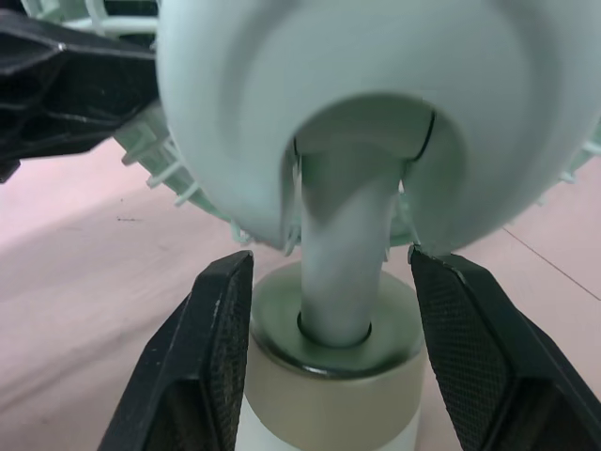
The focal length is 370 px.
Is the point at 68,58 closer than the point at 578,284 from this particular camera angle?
Yes

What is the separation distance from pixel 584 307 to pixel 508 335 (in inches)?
7.83

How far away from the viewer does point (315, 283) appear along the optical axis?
0.091 metres

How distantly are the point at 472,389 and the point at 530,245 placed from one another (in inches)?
8.57

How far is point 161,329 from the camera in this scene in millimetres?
66

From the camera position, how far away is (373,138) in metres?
0.062

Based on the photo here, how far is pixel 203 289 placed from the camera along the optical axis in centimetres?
7.3

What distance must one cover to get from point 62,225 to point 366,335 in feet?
1.074

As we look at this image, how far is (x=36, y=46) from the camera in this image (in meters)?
0.062

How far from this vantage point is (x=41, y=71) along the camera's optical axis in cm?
6.3

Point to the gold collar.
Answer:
[334,406]

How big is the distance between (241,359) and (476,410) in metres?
0.048

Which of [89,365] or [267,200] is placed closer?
[267,200]

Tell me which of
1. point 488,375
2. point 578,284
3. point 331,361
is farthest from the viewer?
point 578,284

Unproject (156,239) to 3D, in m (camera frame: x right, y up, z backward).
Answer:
(-0.118, -0.011, -0.300)

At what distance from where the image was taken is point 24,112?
0.067m

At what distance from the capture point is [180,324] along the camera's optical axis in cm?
6.5

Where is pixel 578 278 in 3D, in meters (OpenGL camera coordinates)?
(0.170, -0.032, -0.224)
